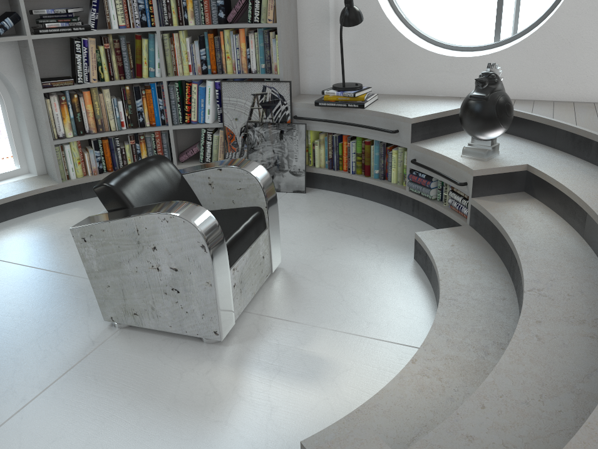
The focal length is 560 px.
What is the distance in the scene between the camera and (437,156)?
3529mm

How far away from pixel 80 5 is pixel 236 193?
239 cm

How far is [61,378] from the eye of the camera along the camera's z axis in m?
2.45

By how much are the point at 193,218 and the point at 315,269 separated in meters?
1.05

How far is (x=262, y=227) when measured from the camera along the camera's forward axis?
9.82ft

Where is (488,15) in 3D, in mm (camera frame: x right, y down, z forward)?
(7660, -8470, 22169)

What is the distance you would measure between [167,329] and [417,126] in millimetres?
2121

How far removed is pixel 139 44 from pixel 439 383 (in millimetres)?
3446

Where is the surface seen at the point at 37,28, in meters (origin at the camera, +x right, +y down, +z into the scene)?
(-1.87, -1.40, 3.93)

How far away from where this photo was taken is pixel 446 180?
3.49 metres

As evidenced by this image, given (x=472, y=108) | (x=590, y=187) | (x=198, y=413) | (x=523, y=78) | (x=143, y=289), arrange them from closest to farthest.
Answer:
(x=198, y=413) < (x=143, y=289) < (x=590, y=187) < (x=472, y=108) < (x=523, y=78)

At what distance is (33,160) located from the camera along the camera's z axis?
4.51 meters

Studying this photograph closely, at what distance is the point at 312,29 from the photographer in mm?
4365

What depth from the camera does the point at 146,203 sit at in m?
2.77

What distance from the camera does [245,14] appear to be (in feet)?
14.6

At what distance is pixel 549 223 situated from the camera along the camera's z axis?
2886mm

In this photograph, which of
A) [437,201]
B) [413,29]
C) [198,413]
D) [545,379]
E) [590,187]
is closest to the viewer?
[545,379]

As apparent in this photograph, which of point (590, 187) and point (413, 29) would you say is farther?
point (413, 29)

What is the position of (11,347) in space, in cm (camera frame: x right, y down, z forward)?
(-137, 59, 267)

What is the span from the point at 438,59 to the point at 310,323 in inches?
97.8

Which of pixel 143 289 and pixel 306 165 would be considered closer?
pixel 143 289

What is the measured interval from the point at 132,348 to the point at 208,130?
2.38 meters
